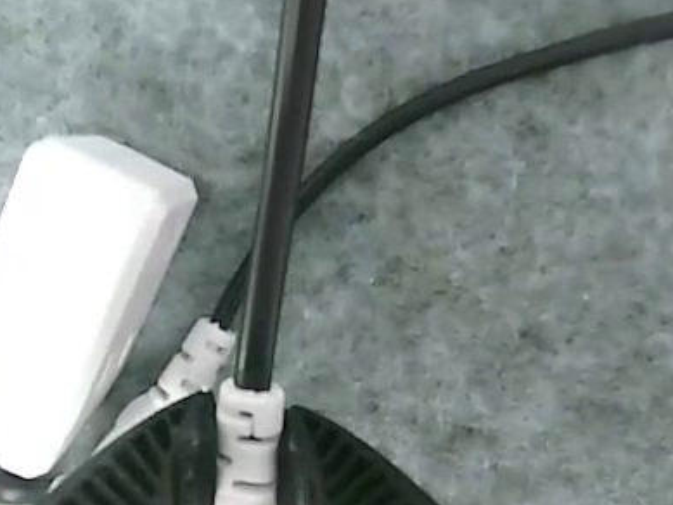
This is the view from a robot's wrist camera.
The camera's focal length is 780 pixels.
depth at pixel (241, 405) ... 11.5 cm
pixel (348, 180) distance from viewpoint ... 13.3 cm
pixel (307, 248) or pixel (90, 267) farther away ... pixel (307, 248)
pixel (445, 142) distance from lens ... 13.1 cm
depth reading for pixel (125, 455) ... 10.5 cm
